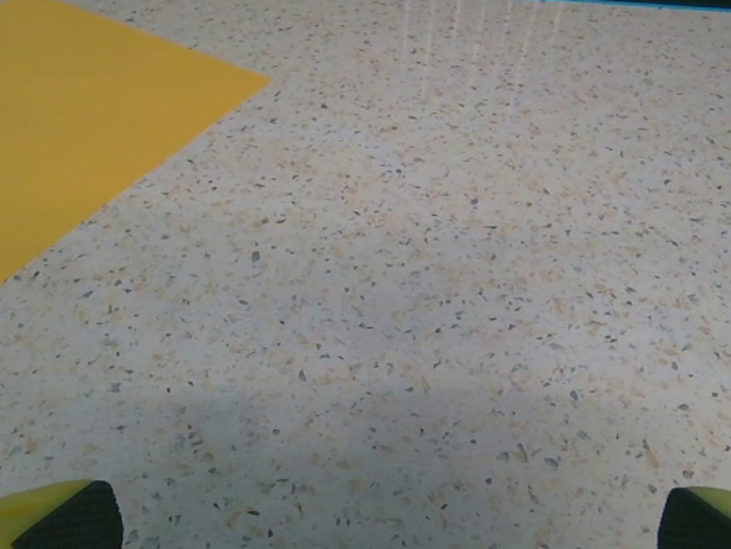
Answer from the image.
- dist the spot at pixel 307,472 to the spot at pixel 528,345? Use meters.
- ~0.09 meters
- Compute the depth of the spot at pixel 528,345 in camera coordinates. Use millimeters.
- ~197 millimeters
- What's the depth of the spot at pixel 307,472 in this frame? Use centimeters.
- ~17 centimeters
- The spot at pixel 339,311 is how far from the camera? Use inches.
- ~8 inches
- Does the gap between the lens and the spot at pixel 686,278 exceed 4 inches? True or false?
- true
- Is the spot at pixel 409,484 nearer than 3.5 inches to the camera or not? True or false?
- false
